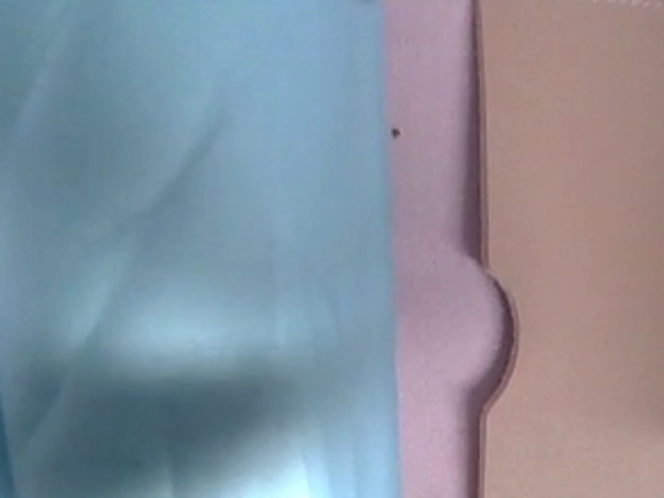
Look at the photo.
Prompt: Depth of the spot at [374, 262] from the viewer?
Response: 0.118 m

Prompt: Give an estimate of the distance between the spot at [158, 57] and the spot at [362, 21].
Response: 0.029 m

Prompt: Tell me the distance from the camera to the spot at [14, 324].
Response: 0.090 m

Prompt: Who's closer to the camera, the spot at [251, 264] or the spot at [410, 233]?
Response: the spot at [251, 264]

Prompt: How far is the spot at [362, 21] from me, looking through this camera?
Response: 0.113 m

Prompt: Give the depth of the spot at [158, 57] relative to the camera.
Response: 0.095 m

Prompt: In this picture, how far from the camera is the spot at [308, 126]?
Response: 0.107 m

